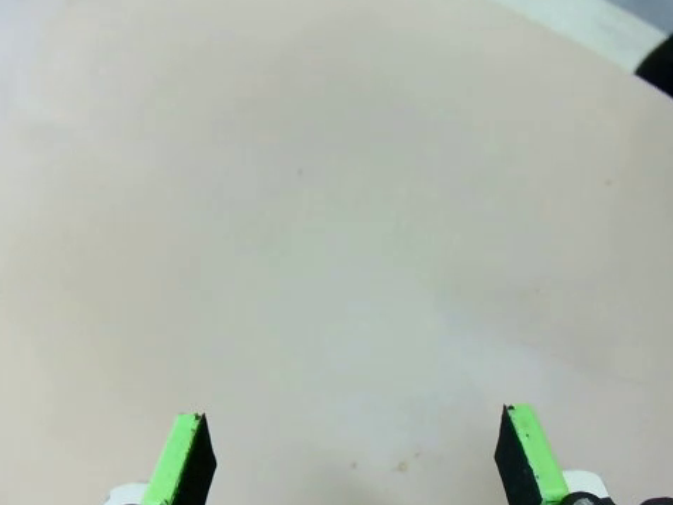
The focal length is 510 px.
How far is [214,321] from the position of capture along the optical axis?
314mm

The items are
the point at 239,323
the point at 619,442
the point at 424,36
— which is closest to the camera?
the point at 619,442

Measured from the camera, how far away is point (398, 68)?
1.172ft

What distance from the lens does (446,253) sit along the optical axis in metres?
0.299

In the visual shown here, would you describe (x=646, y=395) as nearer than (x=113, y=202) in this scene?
Yes

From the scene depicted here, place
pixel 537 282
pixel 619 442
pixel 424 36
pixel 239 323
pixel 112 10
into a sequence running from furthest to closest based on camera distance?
pixel 112 10 → pixel 424 36 → pixel 239 323 → pixel 537 282 → pixel 619 442

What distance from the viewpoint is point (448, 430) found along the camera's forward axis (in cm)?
26.2

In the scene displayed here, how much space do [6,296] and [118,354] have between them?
0.137 metres

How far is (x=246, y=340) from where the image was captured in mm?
305

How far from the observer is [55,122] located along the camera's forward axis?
1.390 ft

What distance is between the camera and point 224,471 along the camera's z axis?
0.278 m

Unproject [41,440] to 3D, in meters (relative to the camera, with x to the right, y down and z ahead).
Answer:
(-0.212, 0.132, 0.310)

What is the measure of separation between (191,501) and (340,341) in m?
0.188

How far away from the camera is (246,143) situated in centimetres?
36.0

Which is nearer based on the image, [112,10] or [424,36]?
[424,36]

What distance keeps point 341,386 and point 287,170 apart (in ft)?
0.487

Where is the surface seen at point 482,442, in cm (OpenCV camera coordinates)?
(7.9, 10.0, 25.5)

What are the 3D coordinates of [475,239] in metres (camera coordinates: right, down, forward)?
(0.083, -0.008, 0.298)

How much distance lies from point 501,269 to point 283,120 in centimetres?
18.3

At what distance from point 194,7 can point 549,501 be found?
18.94 inches

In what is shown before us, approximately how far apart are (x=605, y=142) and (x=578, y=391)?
6.43 inches

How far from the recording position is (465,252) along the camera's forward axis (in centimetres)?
29.7

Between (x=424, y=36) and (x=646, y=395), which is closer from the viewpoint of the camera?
(x=646, y=395)
